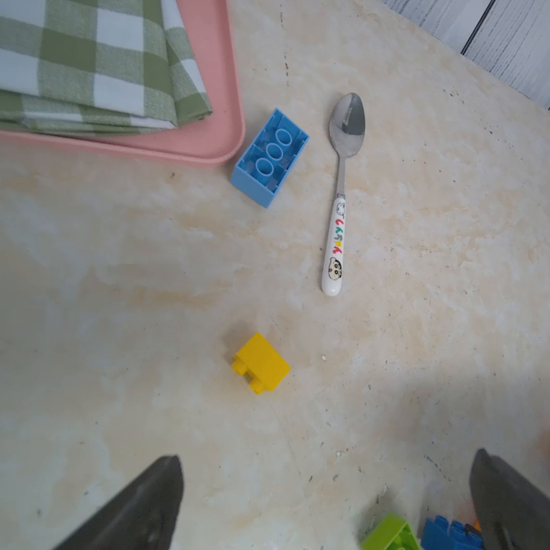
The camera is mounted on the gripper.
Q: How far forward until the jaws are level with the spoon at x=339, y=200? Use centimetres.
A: The axial distance from the jaws to the spoon at x=339, y=200 is 21 centimetres.
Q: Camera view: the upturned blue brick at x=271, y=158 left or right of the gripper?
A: Relative to the gripper, the upturned blue brick at x=271, y=158 is on the left.
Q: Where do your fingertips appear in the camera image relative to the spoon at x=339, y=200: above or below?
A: The fingertips appear below the spoon at x=339, y=200 in the camera image.
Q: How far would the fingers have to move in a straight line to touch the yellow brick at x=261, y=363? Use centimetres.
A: From the end effector fingertips to the yellow brick at x=261, y=363 it is 11 centimetres.
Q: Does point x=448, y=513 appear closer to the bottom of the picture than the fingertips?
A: Yes.
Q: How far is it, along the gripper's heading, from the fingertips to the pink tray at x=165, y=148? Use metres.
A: The pink tray at x=165, y=148 lies ahead of the gripper tips, along the gripper axis, by 0.16 metres.
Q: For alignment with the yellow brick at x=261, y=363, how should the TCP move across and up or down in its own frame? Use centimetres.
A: Aligning the claw with the yellow brick at x=261, y=363 in the gripper's frame takes 4 centimetres to the left and 4 centimetres down.
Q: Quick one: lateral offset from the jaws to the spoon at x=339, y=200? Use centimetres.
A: The lateral move that lines the hand up with the spoon at x=339, y=200 is 2 centimetres to the right.
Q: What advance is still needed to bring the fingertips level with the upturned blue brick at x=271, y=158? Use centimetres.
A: Along where the gripper points, the separation between its tips and the upturned blue brick at x=271, y=158 is 18 centimetres.
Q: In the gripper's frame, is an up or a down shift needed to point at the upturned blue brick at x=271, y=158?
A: To aim directly at the upturned blue brick at x=271, y=158, the end effector must shift, in its own frame, up.
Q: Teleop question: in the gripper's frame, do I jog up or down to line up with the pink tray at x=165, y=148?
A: In the end effector's frame, the vertical direction toward the pink tray at x=165, y=148 is up.
